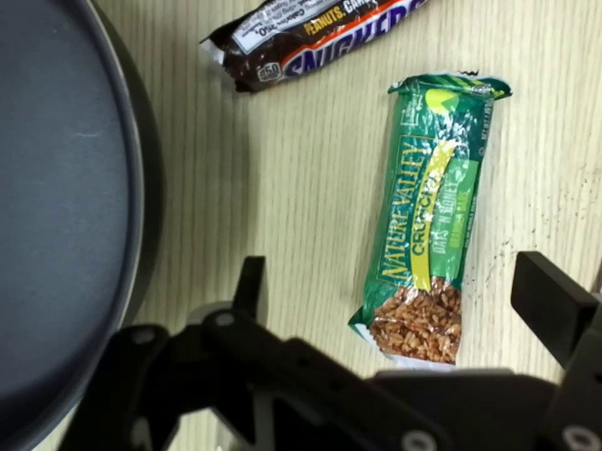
> Distance of the point at (498,394) from the lens?
8.8 cm
> distance the granola bar at (432,207) and the tabletop at (300,188)
6.6 cm
> What distance separates the tabletop at (300,188) from the camera?
23.0 cm
> What depth would a depth sensor at the camera report for the pan at (12,188)?
24.4 cm
